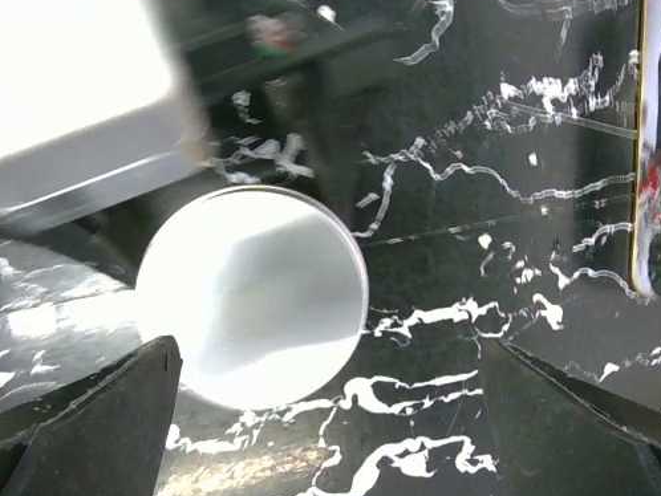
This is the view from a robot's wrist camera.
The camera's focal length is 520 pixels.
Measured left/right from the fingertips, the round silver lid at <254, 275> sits 2.7 centimeters to the left.
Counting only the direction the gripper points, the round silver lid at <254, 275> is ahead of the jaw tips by 4.3 centimeters.
